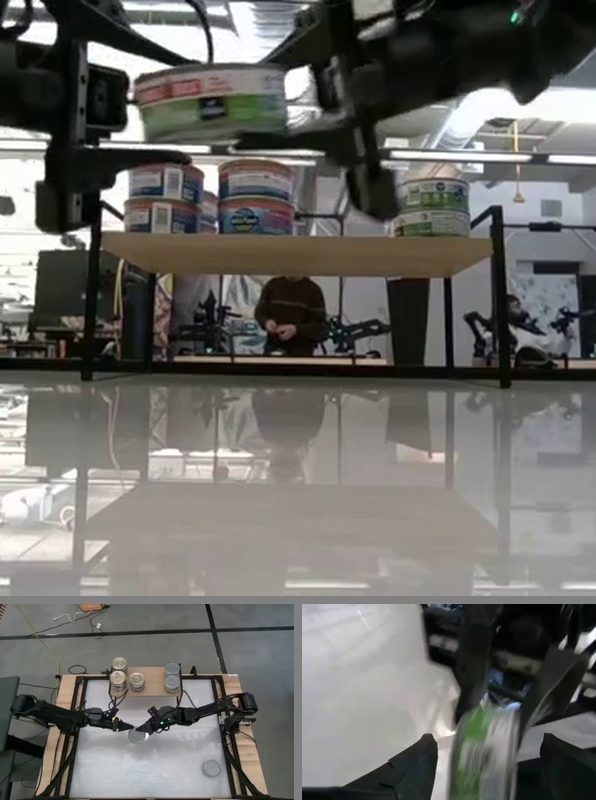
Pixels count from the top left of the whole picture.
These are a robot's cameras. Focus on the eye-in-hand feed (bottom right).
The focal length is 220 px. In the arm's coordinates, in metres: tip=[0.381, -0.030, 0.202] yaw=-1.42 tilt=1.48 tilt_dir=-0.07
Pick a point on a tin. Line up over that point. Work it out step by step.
Tin: pixel (482, 762)
Going straight down, the gripper lands at: (487, 745)
Error right in the image ≈ 0.005 m (measured parallel to the ground, though from here the point appears left of the landing spot)
Error up in the image ≈ -0.006 m
Image right, in the arm's axes = (cos(yaw), sin(yaw)) = (cos(-1.42), sin(-1.42)) = (0.150, -0.989)
Image up, in the arm's axes = (-sin(yaw), cos(yaw)) = (0.989, 0.150)
Move = error right * image right + error up * image up = 0.005 * (0.150, -0.989) + (-0.006) * (0.989, 0.150) = (-0.005, -0.006) m
Goal = tip + move = (0.381, -0.030) + (-0.005, -0.006) = (0.376, -0.036) m
Length of the move = sqrt((-0.005)^2 + (-0.006)^2) = 0.008 m
Already lined up (within 0.02 m)? 0.008 < 0.02, so yes
